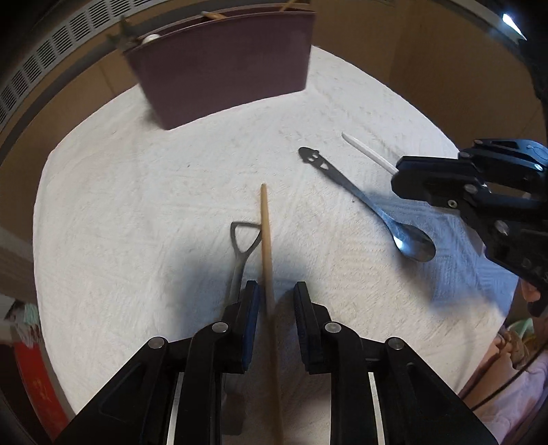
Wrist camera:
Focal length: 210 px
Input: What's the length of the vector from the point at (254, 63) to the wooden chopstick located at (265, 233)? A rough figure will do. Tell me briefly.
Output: It's about 6 in.
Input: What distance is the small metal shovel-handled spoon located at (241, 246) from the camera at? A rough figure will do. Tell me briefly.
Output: Its depth is about 5 in.
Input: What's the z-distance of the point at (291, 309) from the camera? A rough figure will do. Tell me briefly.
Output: 5 in from the camera.
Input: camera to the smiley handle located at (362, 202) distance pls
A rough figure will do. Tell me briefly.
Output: Close to 6 in.
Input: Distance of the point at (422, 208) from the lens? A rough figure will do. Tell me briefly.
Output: Around 6 in.
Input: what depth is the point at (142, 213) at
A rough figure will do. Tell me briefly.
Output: About 6 in.
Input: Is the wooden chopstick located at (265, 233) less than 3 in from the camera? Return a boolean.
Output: false
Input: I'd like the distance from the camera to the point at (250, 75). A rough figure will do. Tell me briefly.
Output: That's 6 in.
